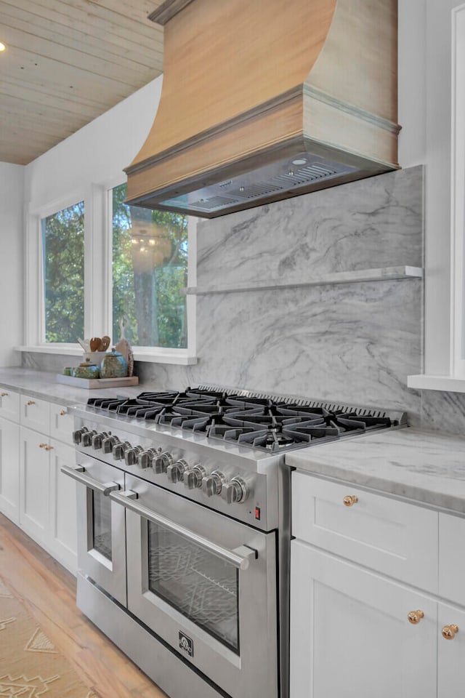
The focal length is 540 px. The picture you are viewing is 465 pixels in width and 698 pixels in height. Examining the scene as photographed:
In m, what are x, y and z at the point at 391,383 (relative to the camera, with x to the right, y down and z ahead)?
(0.55, 0.12, 1.86)

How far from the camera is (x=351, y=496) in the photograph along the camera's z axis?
49.6 inches

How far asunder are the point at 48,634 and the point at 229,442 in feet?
4.37

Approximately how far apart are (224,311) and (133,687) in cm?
155

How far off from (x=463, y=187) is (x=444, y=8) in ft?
1.87

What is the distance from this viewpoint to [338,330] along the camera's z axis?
2.03 metres

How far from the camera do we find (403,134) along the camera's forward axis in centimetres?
182

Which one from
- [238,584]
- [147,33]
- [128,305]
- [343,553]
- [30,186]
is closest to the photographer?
[343,553]

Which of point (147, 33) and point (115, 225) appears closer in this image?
point (147, 33)

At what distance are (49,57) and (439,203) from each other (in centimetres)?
225

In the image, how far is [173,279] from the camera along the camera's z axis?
3.12 metres

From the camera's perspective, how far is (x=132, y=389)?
2.98m

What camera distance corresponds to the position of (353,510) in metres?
1.26

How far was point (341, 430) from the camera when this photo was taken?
1.67 meters

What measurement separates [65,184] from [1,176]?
0.95 metres

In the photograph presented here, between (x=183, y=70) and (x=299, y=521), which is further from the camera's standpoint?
(x=183, y=70)

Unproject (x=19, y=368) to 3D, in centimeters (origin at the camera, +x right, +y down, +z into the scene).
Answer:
(-178, 17, 454)

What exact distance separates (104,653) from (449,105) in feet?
7.49

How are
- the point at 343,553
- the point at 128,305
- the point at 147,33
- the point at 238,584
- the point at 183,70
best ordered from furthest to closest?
the point at 128,305 > the point at 147,33 > the point at 183,70 > the point at 238,584 > the point at 343,553

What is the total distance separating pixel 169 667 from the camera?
1.80 metres

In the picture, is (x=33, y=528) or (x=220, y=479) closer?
(x=220, y=479)

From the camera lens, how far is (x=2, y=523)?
3.43 m

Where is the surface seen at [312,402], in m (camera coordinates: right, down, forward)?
(0.31, 0.21, 2.11)
